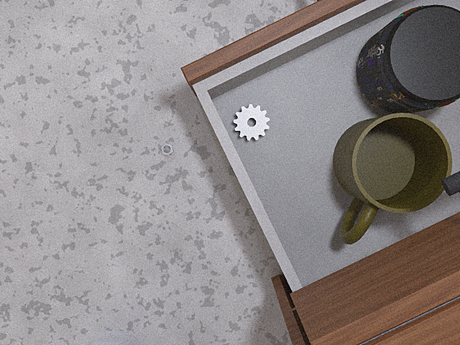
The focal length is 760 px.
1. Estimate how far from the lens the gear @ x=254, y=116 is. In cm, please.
63.8 centimetres
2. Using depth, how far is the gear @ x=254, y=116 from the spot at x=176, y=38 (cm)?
10.0 centimetres
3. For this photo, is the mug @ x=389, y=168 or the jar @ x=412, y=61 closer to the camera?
The jar
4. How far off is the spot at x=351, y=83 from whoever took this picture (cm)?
65.3 centimetres
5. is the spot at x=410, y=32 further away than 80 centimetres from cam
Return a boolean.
False
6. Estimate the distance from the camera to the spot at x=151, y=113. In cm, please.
66.3 centimetres
